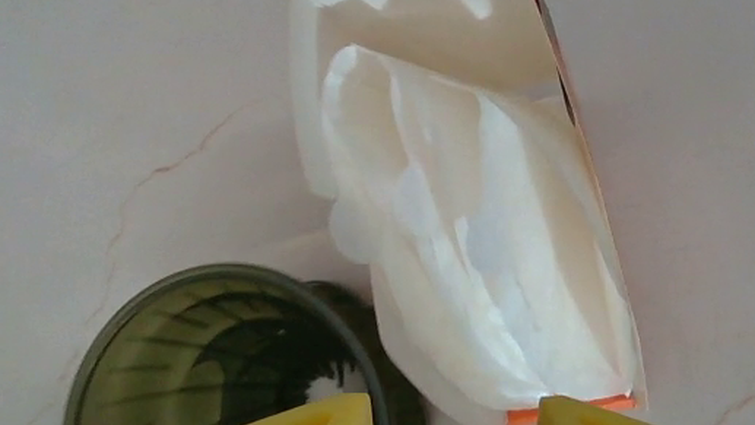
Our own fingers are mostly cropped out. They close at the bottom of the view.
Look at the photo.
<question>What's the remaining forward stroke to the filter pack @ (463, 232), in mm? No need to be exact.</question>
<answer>57 mm</answer>
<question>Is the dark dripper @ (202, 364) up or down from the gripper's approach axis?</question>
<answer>down</answer>
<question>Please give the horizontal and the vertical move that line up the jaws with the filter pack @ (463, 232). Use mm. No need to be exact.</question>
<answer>2 mm to the right; 5 mm up</answer>
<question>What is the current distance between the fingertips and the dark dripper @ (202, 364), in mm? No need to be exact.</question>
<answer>140 mm</answer>
